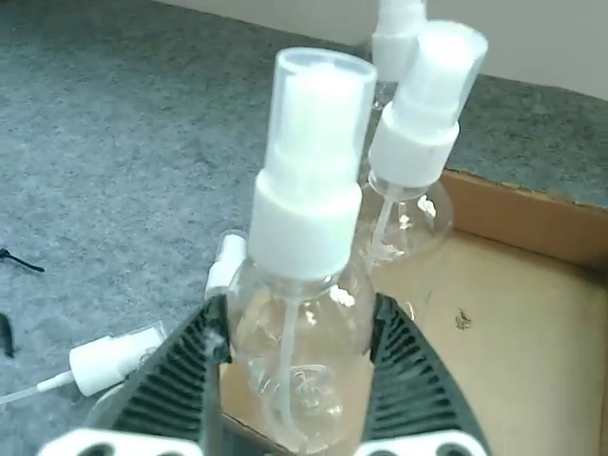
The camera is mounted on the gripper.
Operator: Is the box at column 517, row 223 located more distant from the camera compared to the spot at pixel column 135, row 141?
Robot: no
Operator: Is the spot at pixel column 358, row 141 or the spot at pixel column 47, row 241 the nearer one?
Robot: It's the spot at pixel column 358, row 141.
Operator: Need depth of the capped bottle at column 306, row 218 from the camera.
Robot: The camera is 0.079m from the capped bottle at column 306, row 218.
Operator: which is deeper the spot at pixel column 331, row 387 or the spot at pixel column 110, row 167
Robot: That would be the spot at pixel column 110, row 167.
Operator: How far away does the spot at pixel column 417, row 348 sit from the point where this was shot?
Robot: Somewhere near 0.098m.
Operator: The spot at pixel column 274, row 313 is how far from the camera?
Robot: Looks like 0.100m.
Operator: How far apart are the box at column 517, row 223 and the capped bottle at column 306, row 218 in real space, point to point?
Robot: roughly 0.183m
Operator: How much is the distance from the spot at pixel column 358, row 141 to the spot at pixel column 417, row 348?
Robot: About 0.050m apart.
